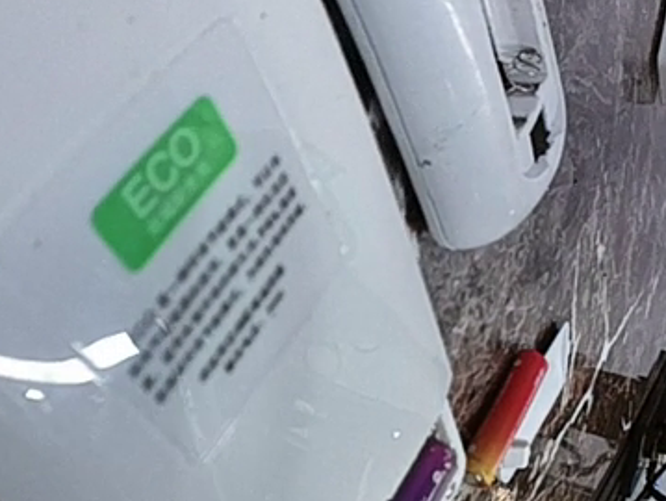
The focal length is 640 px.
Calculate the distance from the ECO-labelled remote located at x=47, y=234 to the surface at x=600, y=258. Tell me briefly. ~24.9 centimetres
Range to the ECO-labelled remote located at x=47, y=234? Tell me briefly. The depth is 4.2 centimetres.
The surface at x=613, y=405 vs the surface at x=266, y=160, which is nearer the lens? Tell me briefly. The nearer one is the surface at x=266, y=160.
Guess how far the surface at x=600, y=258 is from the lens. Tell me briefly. Depth: 25.3 centimetres.
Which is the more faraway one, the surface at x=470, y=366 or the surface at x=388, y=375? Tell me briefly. The farther one is the surface at x=470, y=366.
